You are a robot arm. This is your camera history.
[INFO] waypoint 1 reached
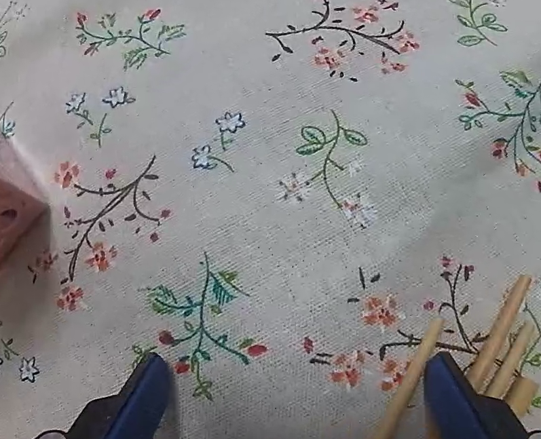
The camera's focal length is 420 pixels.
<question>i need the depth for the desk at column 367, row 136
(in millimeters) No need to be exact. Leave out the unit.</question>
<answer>132</answer>
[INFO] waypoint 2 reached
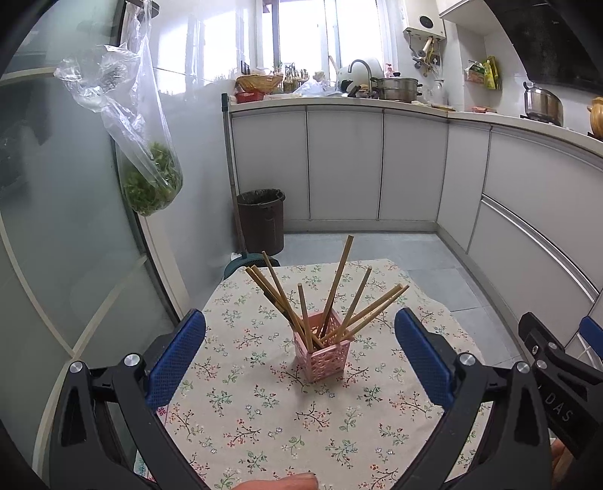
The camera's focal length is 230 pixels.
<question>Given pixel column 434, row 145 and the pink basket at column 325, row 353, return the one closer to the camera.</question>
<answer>pink basket at column 325, row 353</answer>
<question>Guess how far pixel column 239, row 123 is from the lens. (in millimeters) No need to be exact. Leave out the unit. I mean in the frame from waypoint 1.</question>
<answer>138</answer>
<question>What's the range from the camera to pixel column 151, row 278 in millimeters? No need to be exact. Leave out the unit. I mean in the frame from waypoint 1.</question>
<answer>127</answer>
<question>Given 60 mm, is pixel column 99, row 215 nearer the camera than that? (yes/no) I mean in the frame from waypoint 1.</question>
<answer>no</answer>
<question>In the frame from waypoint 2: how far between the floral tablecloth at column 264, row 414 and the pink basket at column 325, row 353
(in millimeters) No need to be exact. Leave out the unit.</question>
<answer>149</answer>
